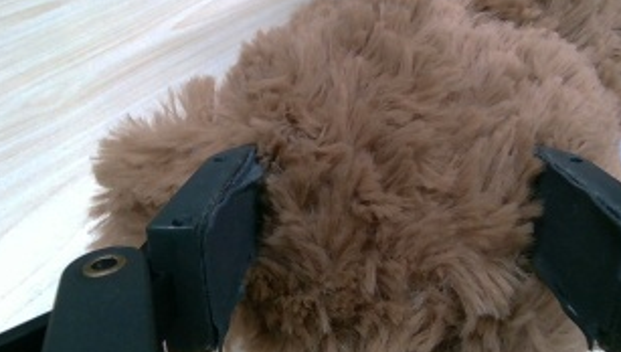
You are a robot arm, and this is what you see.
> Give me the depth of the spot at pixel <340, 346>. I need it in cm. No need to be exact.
9 centimetres
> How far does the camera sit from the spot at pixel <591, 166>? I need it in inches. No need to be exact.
3 inches
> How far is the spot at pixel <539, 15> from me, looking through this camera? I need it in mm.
131 millimetres
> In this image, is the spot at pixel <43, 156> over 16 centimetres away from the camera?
yep
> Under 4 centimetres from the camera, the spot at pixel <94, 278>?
nope
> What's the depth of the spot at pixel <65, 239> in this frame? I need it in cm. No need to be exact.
19 centimetres
